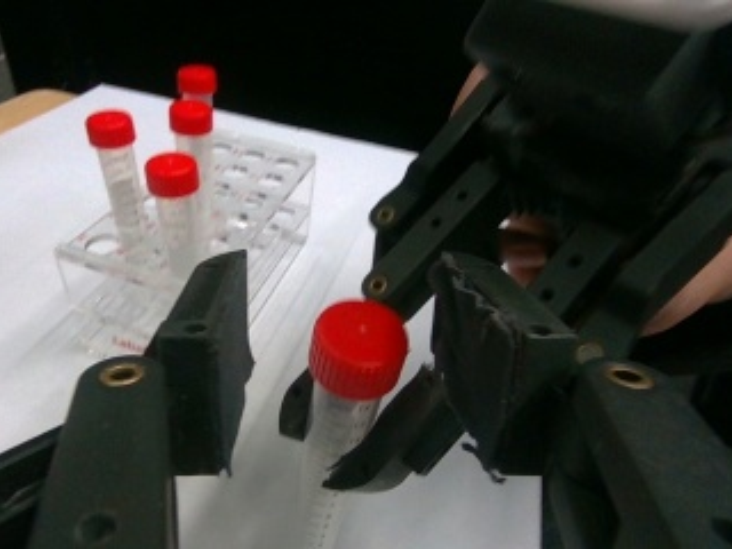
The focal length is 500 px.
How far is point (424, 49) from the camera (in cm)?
79.3
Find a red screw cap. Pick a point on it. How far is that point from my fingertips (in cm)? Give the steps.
Where the fingertips would meet: at (339, 308), depth: about 11.4 cm
Red screw cap: at (110, 126), depth: about 22.2 cm
Ahead = object depth - fingertip depth = 22.2 - 11.4 = 10.8 cm
Right of the fingertips: about -9.3 cm
Down from the fingertips: about -7.4 cm
Distance = sqrt(ahead^2 + right^2 + down^2) = sqrt(10.8^2 + (-9.3)^2 + (-7.4)^2) = 16.1 cm
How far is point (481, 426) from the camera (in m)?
0.080
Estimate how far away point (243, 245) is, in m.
0.255
